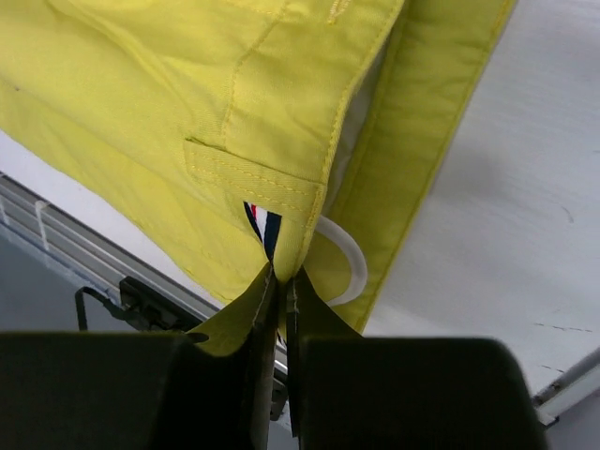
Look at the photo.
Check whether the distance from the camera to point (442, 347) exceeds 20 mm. Yes
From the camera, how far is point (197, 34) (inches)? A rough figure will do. Its depth is about 6 in.
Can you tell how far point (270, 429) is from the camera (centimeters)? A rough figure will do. Depth: 8 cm.
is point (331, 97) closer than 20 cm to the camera Yes
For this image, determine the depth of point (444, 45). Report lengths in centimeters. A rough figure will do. Approximately 15 cm.
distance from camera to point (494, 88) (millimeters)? I'd estimate 151 mm.
